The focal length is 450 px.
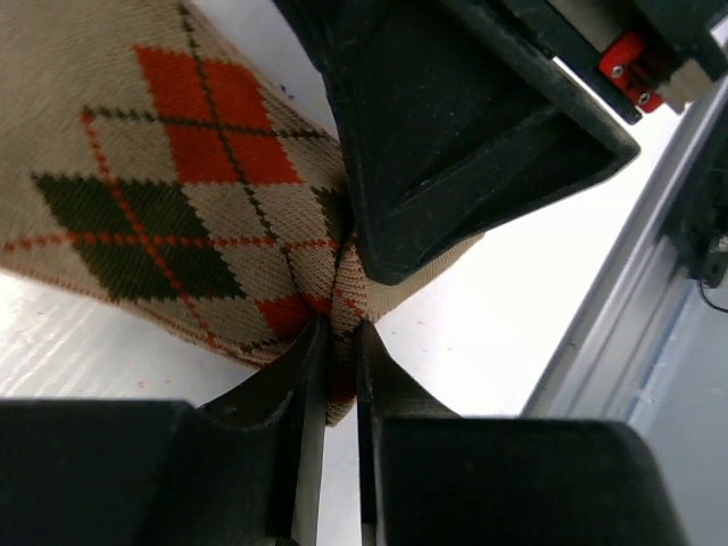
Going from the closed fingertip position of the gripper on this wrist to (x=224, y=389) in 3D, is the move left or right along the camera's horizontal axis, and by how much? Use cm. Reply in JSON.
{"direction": "left", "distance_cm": 4.0}

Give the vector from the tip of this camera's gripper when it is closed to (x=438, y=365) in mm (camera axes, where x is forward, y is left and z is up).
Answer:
(43, -39, -21)

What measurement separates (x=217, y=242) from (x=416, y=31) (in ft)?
0.267

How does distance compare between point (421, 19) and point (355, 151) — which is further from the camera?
point (355, 151)

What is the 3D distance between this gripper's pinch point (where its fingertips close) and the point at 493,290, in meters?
0.087

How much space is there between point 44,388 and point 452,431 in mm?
132

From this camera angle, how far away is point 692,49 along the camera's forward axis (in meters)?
0.072

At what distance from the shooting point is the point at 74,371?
4.97 inches

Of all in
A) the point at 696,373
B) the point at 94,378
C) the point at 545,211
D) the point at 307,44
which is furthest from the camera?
the point at 696,373

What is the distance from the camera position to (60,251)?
0.373 ft

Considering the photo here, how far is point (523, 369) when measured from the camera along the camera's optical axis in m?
0.220

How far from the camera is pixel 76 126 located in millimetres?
115

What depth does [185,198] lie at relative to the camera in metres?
0.127

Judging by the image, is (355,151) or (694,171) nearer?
(355,151)

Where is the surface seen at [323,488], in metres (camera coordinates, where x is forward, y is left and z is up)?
(0.068, 0.006, -0.033)

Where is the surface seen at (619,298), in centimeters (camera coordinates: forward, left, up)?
(25.3, -14.7, -1.3)

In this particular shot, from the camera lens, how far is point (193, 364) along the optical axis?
0.467ft

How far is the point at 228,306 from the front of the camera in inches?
5.30

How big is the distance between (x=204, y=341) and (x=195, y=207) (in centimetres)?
4.1

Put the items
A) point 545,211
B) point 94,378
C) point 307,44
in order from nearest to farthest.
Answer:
1. point 307,44
2. point 94,378
3. point 545,211

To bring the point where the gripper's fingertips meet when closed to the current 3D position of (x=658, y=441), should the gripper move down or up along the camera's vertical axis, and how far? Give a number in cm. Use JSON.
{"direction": "down", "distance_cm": 8.8}

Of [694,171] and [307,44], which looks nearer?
[307,44]

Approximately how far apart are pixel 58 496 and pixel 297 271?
0.358 feet

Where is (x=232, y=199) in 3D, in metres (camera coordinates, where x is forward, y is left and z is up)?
(0.132, 0.038, 0.023)

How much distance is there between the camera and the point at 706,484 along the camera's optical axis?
0.325 meters

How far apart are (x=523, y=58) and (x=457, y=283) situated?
0.416ft
